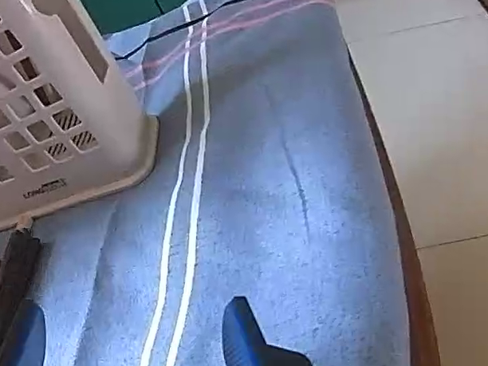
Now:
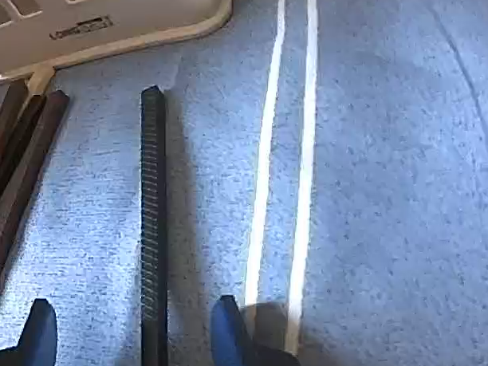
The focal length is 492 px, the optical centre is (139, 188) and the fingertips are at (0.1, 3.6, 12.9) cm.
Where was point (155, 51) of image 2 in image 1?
[100, 201]
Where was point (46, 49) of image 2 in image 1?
[23, 204]
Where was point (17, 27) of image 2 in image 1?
out of view
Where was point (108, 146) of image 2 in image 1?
[66, 277]
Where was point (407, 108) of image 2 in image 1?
[259, 227]
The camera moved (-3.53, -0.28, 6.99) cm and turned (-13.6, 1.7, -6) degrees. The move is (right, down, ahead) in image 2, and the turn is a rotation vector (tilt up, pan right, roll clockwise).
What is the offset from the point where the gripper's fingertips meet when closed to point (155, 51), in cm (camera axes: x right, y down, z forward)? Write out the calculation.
Same point in image 1: (100, 201)
Lens distortion: small
With the camera's turn undone = (100, 201) rotated by (13.6, -1.7, 6) degrees = (89, 78)
Parallax in x = 89 - 155 = -66 px
Pixels from centre = 89 - 139 = -50 px
Depth = (focal length × move right - pixels from centre × move ahead) / parallax = (492 × (-3.53) - (-50) × 6.99) / (-66) = (-1736.76 - (-349.5)) / (-66) = -1387.26 / (-66) = 21.0 cm
Right of the camera ≈ 0.7 cm
Down from the camera ≈ -6.1 cm
Offset = (right, down, depth) - fingertips = (0.7, -6.1, 21.0) - (0.1, 3.6, 12.9) = (0.6, -9.7, 8.1) cm
Would closing now pinch that exact spot? no
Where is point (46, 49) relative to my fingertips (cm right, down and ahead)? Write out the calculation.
Same point in image 1: (23, 204)
Lens distortion: small
With the camera's turn undone = (23, 204) rotated by (13.6, -1.7, 6) degrees = (10, 72)
Parallax in x = 10 - 46 = -36 px
Pixels from centre = 10 - 139 = -129 px
Depth = (focal length × move right - pixels from centre × move ahead) / parallax = (492 × (-3.53) - (-129) × 6.99) / (-36) = (-1736.76 - (-901.71)) / (-36) = -835.05 / (-36) = 23.2 cm
Right of the camera ≈ -4.6 cm
Down from the camera ≈ -6.9 cm
Offset = (right, down, depth) - fingertips = (-4.6, -6.9, 23.2) - (0.1, 3.6, 12.9) = (-4.7, -10.5, 10.3) cm
Would closing now pinch that exact spot? no
